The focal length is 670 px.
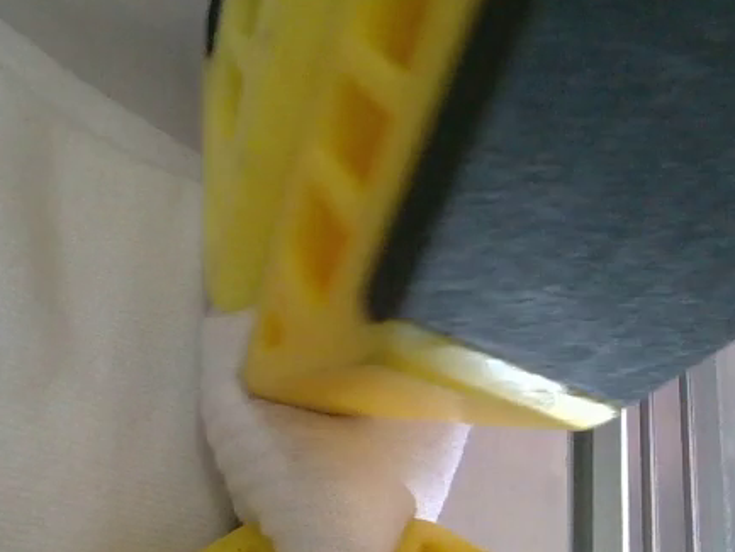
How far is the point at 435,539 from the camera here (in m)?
0.084

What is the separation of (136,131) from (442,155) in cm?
7.2

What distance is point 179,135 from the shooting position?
109 millimetres

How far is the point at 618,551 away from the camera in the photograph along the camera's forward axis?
0.183 m

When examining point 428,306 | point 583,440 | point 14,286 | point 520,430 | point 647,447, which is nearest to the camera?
point 428,306

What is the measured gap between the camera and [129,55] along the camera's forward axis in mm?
105

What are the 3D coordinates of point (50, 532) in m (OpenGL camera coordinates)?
(-0.041, -0.033, -0.082)

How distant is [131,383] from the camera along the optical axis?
0.310 ft

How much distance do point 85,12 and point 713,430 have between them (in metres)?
0.235

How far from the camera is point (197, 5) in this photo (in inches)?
4.59

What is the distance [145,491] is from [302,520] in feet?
0.091

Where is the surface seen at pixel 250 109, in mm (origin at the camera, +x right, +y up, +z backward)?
(-15, 21, -84)

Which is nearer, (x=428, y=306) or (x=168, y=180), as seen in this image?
(x=428, y=306)

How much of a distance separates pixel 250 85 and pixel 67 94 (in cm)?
3.2

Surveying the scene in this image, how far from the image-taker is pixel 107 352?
93 millimetres

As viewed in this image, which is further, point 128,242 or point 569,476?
point 569,476

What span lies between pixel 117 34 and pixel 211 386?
0.057 metres

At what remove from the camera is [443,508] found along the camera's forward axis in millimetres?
137

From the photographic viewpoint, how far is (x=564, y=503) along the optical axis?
0.167 m

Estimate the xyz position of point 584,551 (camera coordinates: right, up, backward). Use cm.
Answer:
(5.6, -7.1, -17.1)

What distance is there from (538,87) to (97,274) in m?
0.073

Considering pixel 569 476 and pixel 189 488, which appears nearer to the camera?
pixel 189 488

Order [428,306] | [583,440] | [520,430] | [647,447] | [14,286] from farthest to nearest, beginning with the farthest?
[647,447], [583,440], [520,430], [14,286], [428,306]
